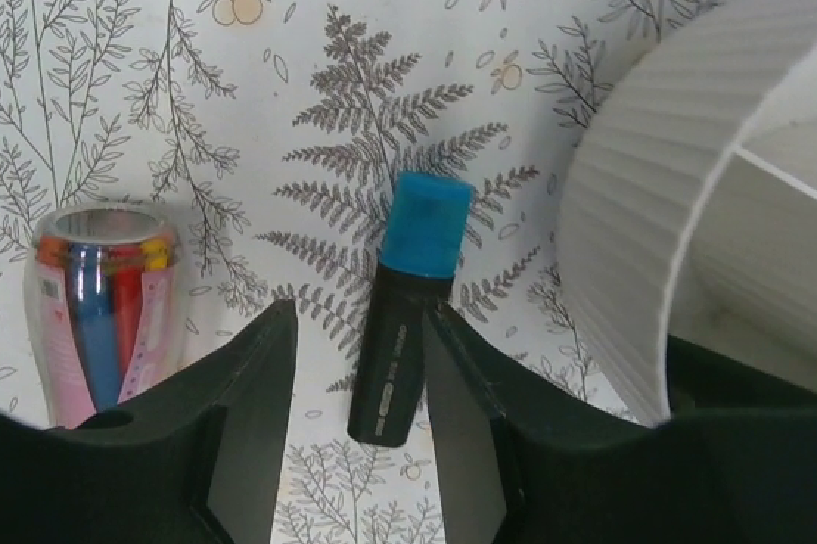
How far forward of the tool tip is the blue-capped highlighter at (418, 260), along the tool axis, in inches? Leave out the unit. 1.5
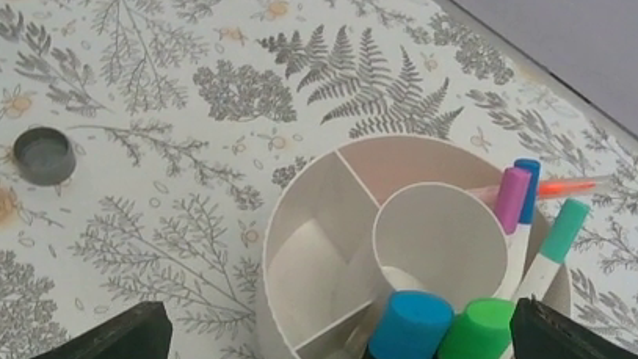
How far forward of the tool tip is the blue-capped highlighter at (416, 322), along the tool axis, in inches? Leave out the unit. 1.8
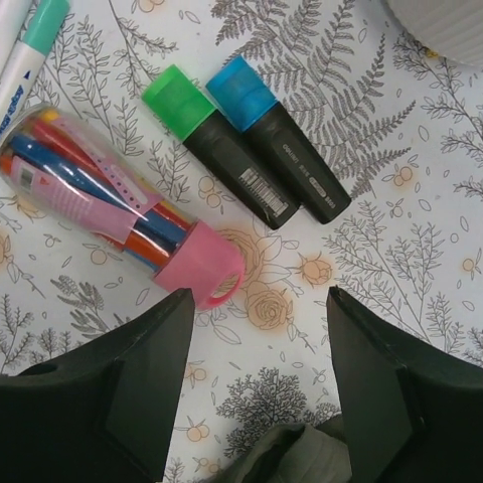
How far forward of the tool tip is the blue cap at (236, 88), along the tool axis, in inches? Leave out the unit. 4.7
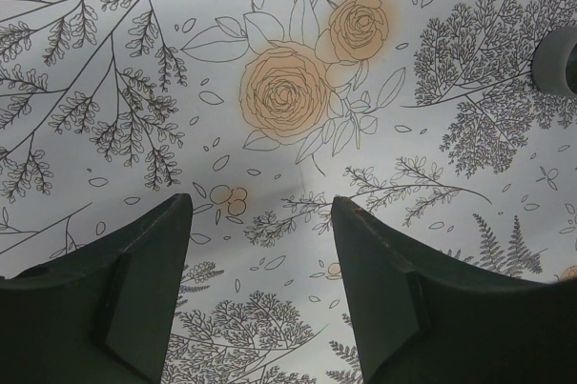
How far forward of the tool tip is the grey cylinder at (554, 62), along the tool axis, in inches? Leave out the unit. 2.4
